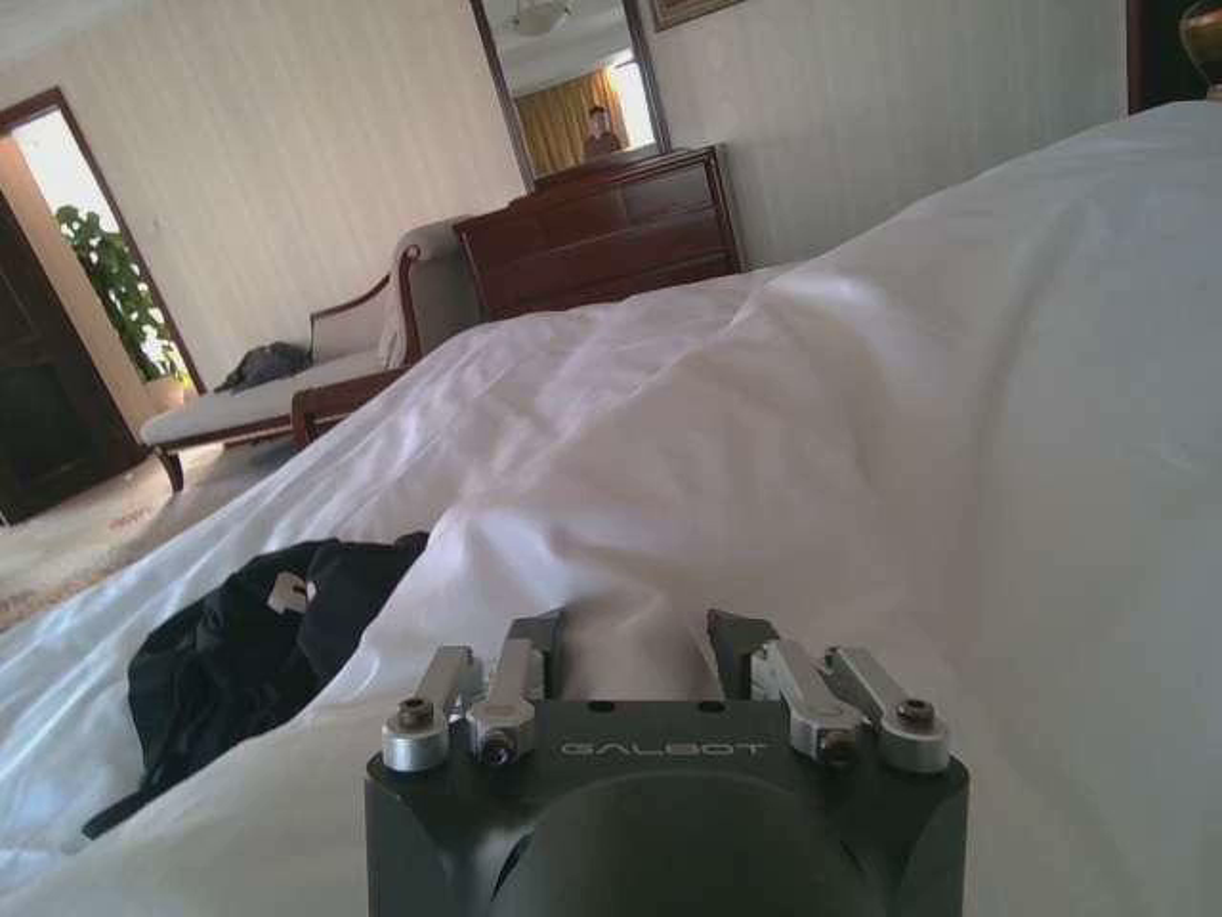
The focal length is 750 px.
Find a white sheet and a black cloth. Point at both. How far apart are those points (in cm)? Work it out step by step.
White sheet: at (930, 447), depth ≈ 34.8 cm
Black cloth: at (273, 362), depth ≈ 387.1 cm
Gap across the image ≈ 193.4 cm
Depth gap = 387.1 - 34.8 = 352.3 cm
Distance = sqrt(gap across the image^2 + depth gap^2) = sqrt(193.4^2 + 352.3^2) = 401.9 cm
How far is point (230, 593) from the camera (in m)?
0.561
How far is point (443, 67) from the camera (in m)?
3.410
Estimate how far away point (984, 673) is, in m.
0.280
